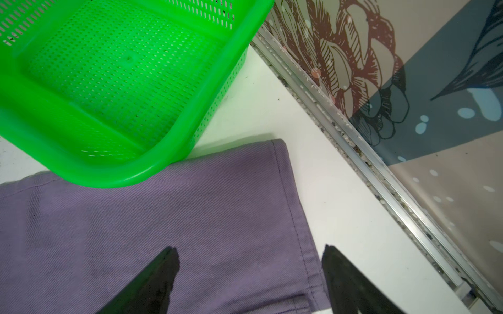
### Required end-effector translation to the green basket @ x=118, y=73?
Measured from the fingertips in the gripper frame, the green basket lies 19.5 cm left, 7.3 cm up and 21.4 cm forward.

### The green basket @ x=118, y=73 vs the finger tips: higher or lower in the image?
The green basket @ x=118, y=73 is higher in the image.

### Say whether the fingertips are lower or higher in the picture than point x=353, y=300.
The fingertips are higher in the picture.

